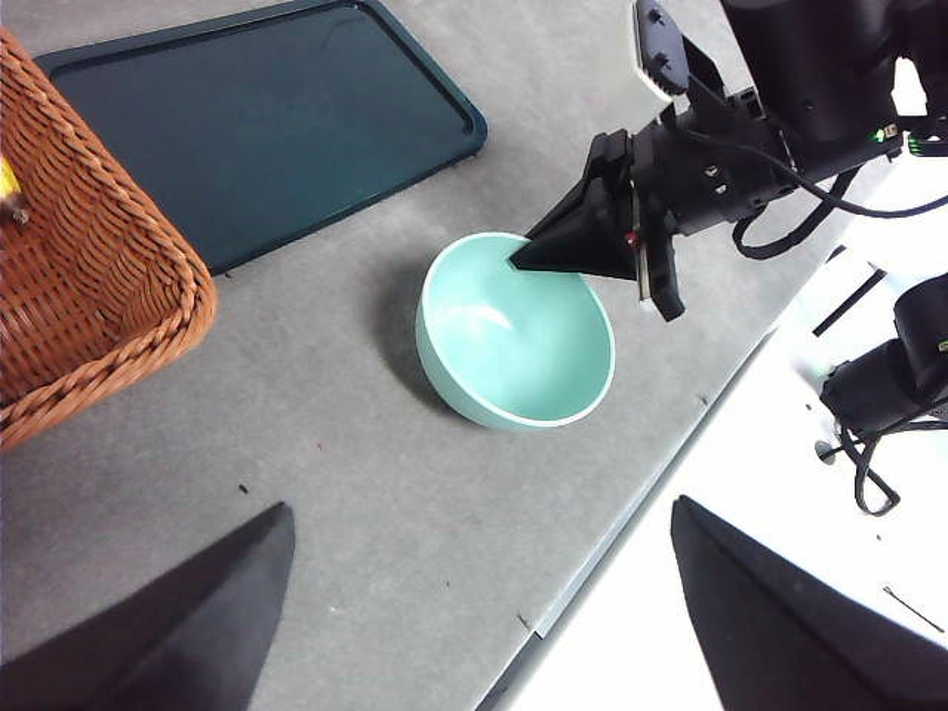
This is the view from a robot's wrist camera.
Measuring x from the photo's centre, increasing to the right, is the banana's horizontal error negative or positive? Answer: negative
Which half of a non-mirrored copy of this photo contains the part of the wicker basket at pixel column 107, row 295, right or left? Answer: left
